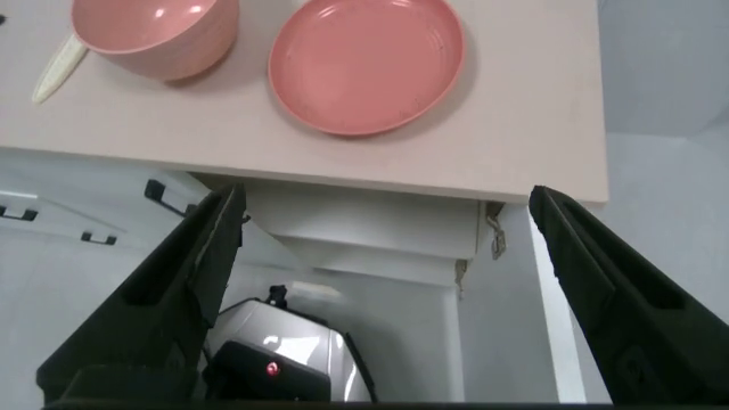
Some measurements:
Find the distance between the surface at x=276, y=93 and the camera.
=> 33.3 centimeters.
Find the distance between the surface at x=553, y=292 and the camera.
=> 28.4 centimeters.
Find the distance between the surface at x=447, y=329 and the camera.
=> 95.4 centimeters.
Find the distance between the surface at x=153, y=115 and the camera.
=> 37.3 centimeters.
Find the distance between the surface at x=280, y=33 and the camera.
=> 34.8 centimeters.
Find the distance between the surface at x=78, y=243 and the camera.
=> 126.4 centimeters.
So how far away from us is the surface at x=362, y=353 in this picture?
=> 97.8 centimeters.
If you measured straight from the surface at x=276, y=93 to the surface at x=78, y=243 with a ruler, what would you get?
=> 131.3 centimeters.
